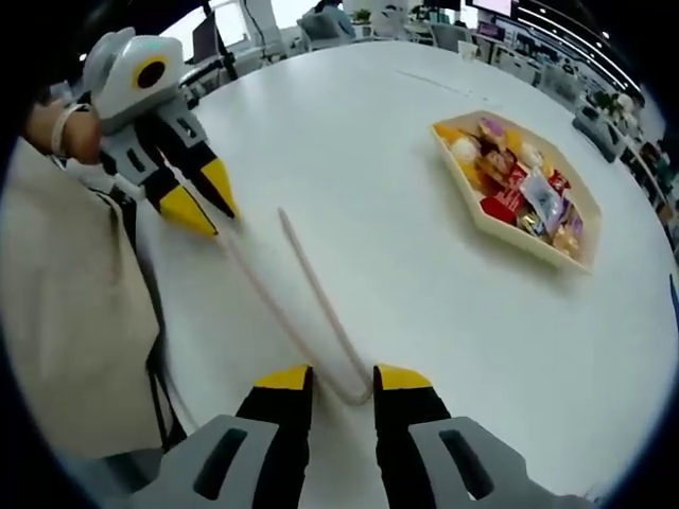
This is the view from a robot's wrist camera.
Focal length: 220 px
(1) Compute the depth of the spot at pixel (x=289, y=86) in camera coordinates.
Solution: 0.353 m
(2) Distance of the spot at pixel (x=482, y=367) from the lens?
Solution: 0.111 m
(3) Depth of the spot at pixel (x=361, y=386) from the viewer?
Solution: 0.117 m
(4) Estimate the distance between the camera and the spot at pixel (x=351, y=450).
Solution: 0.099 m
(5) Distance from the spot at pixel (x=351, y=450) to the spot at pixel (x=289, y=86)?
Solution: 0.554 m
